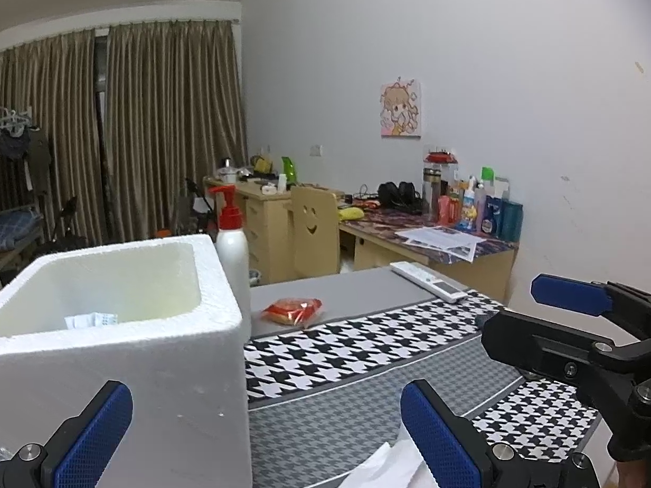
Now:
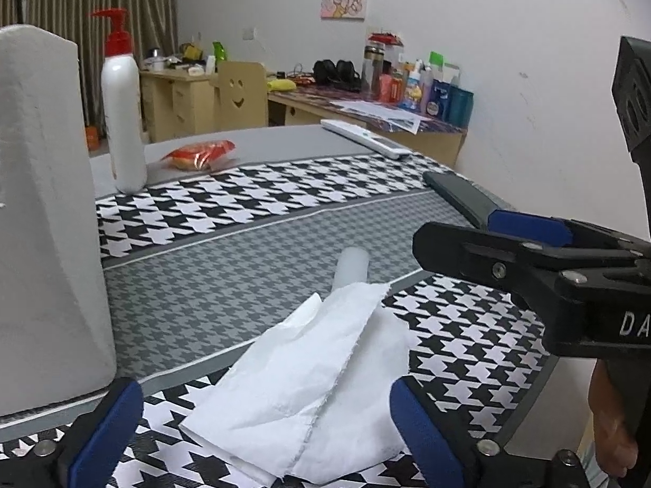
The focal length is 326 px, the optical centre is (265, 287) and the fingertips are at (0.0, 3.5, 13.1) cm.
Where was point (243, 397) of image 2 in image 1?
out of view
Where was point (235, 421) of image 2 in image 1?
out of view
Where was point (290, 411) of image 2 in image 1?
out of view
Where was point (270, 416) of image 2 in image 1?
out of view
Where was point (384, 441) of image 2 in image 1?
out of view
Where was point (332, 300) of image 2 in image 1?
[397, 450]
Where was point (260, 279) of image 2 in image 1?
[347, 430]
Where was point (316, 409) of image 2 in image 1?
out of view
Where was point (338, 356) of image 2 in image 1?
out of view
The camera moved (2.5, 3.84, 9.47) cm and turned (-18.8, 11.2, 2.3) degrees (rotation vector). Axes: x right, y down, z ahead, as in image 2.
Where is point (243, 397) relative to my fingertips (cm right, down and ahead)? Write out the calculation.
Match in image 1: out of view, so can't triangulate
Depth by eye ~ 12.2 cm
Right of the camera ~ -0.9 cm
Down from the camera ~ 4.3 cm
From the fingertips = (right, down, depth) - fingertips = (-0.9, 4.3, 12.2) - (0.0, 3.5, 13.1) = (-0.9, 0.8, -0.9) cm
Would the fingertips close on that exact spot? yes
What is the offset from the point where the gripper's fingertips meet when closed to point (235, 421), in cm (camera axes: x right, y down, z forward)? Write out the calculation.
Match in image 1: out of view, so can't triangulate
Depth by eye ~ 11.6 cm
Right of the camera ~ -1.1 cm
Down from the camera ~ 5.1 cm
From the fingertips = (right, down, depth) - fingertips = (-1.1, 5.1, 11.6) - (0.0, 3.5, 13.1) = (-1.1, 1.6, -1.5) cm
Would the fingertips close on that exact spot? maybe
